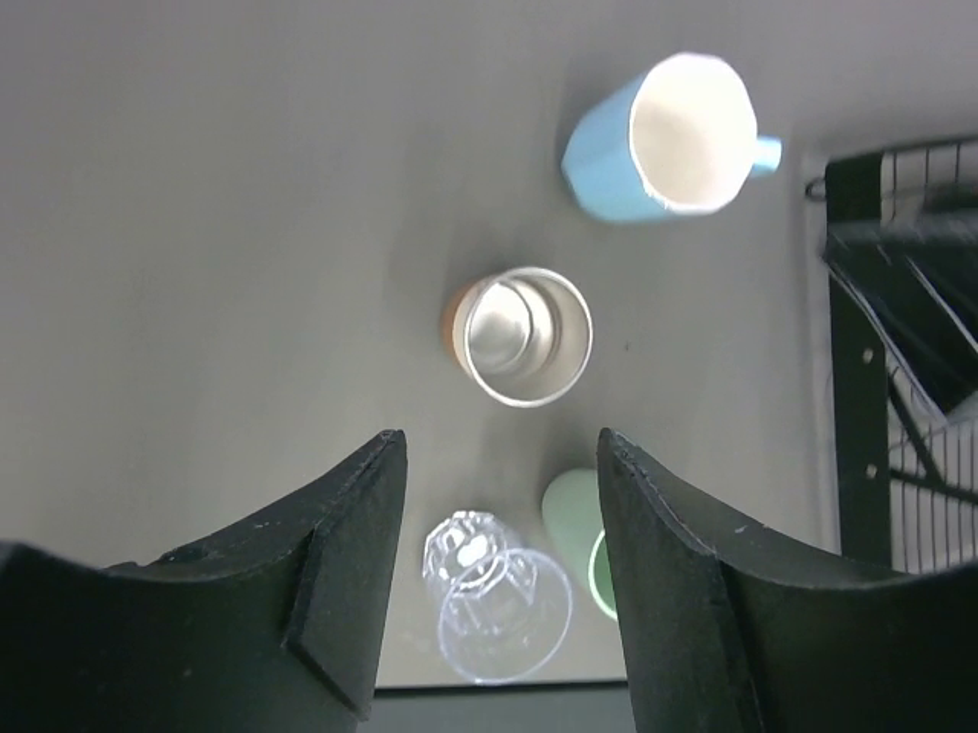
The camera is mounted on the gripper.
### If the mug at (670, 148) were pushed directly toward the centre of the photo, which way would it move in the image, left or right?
Left.

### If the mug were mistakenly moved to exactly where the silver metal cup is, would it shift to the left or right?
Left.

